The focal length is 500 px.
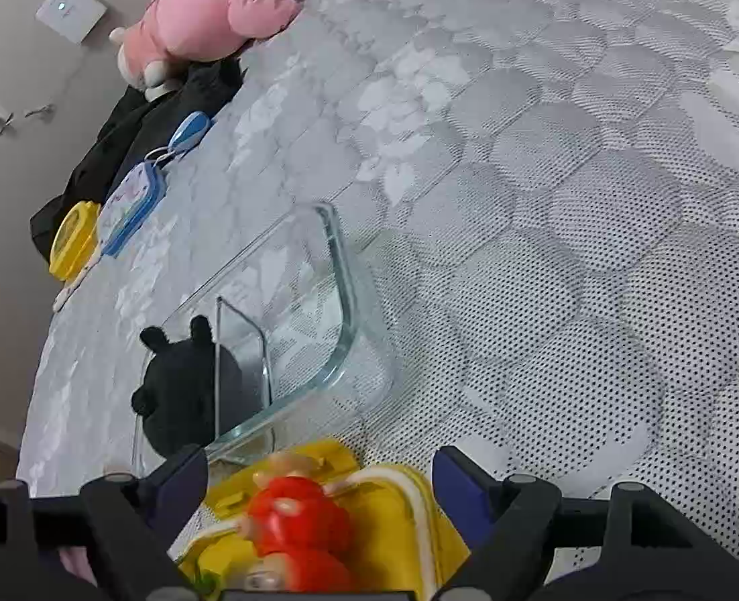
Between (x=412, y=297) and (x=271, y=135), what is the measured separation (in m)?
0.36

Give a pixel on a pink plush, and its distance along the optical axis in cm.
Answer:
[210,13], 81.8 cm

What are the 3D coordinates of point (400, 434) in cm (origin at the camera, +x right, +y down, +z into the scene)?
(1.6, 6.8, 24.9)

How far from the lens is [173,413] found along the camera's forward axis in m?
0.28

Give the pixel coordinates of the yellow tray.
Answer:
(425, 516)

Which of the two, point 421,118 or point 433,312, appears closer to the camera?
point 433,312

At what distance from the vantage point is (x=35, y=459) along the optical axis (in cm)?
58.0

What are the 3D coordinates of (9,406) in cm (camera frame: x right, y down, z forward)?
(-163.5, 45.8, 181.5)

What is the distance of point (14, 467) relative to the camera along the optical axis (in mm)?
1875

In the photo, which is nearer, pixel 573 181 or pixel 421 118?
pixel 573 181

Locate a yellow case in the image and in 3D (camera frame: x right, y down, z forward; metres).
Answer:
(76, 241), at (-0.539, -0.119, 0.812)

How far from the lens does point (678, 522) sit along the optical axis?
2.74 inches

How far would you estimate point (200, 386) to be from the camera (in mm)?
295

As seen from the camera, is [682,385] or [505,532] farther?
[682,385]

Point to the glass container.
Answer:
(345,315)

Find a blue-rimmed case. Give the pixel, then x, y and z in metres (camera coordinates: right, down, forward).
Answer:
[133,198], at (-0.368, -0.168, 0.719)

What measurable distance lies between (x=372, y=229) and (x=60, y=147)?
1.30 metres

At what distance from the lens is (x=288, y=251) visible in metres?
0.41

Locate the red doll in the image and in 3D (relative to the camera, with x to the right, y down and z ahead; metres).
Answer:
[298, 516], at (-0.030, 0.094, 0.202)

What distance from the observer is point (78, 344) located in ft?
2.19

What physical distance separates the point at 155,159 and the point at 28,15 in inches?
29.88

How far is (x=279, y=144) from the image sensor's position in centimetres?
53.4

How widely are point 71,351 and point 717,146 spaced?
81.1cm
